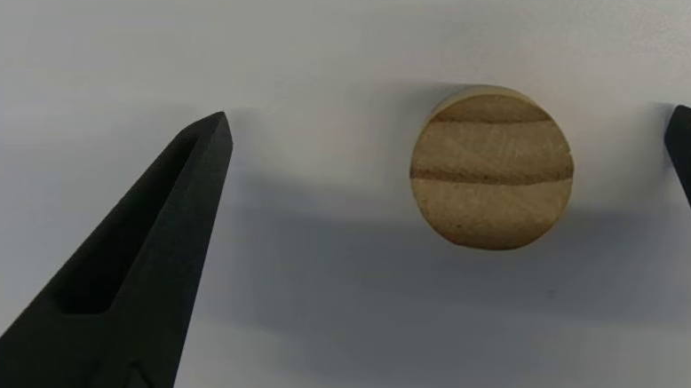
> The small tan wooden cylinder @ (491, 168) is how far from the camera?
About 4.3 inches from the camera.
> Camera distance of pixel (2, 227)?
Estimated at 6.7 inches.
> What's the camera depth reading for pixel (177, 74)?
I'd estimate 5.5 inches.
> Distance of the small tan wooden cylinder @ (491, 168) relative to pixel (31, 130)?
They're about 4.7 inches apart.
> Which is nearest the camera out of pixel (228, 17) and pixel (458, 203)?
Pixel (458, 203) is closer.
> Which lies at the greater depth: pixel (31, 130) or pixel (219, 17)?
pixel (31, 130)
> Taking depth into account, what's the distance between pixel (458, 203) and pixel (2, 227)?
They're about 5.2 inches apart.
